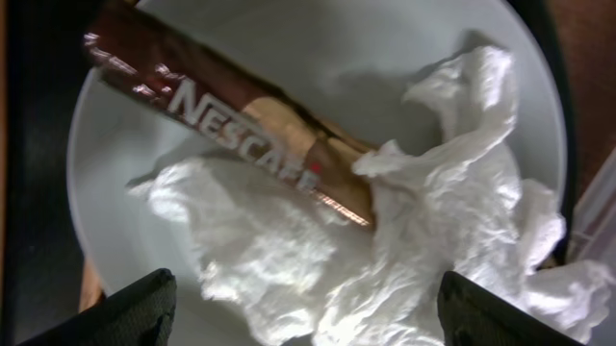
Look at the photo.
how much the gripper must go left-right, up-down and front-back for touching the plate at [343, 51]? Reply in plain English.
Along the gripper's own axes, the plate is offset from the fingertips by 1.5 centimeters right, 6.3 centimeters up and 6.1 centimeters forward.
